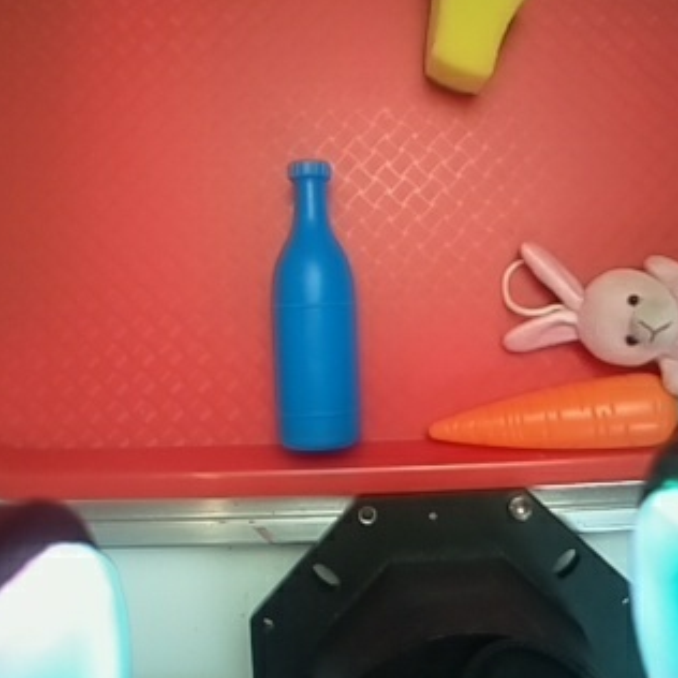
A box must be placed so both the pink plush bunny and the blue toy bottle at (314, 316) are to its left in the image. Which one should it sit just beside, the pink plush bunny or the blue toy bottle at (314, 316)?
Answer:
the pink plush bunny
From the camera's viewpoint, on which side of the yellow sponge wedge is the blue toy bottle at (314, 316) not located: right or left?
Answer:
right
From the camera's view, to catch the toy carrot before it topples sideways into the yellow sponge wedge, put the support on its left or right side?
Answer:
left
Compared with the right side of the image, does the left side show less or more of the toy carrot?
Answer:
less
